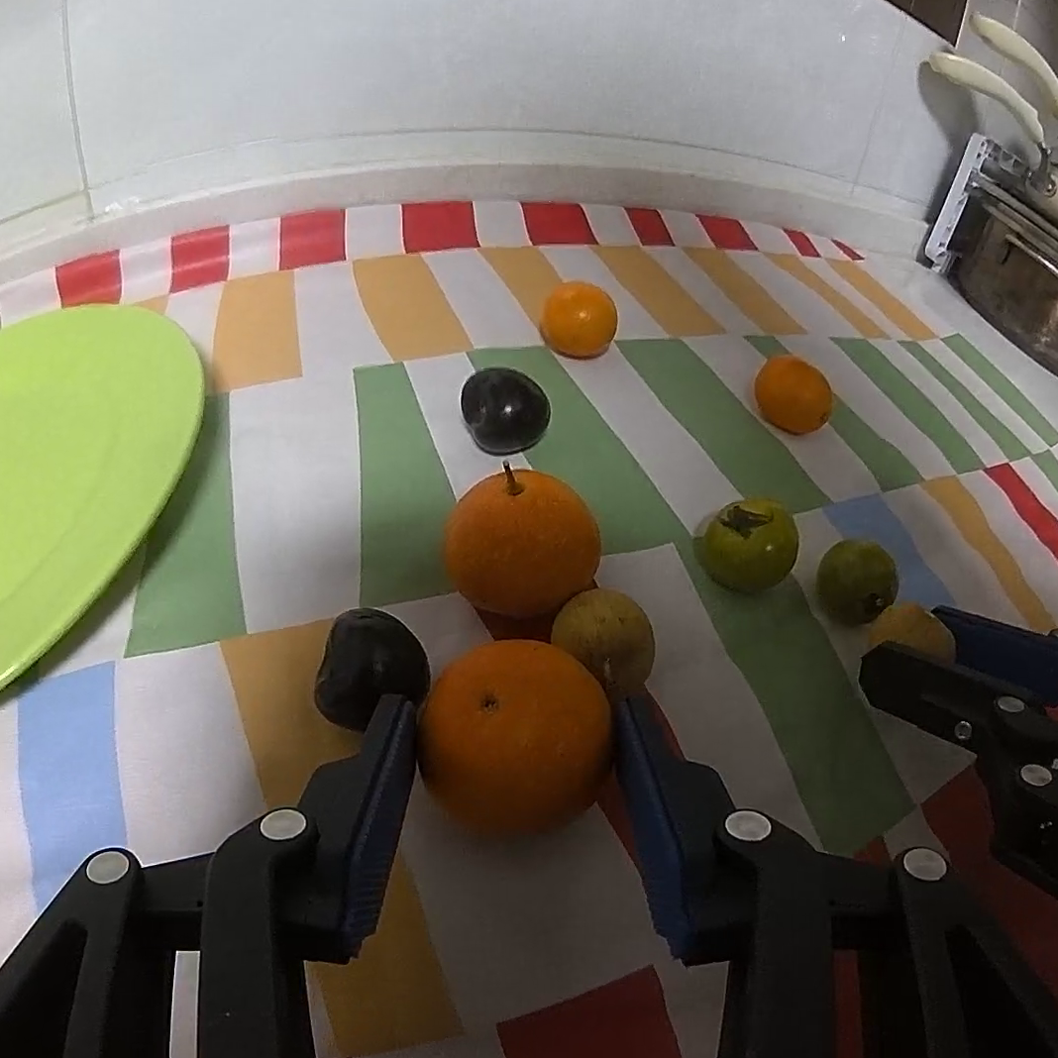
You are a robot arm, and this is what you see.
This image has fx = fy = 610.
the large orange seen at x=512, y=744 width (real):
0.036 m.
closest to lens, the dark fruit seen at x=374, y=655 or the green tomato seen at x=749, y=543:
The dark fruit.
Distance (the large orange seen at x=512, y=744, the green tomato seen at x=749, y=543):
0.097 m.
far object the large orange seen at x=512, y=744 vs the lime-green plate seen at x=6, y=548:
The lime-green plate.
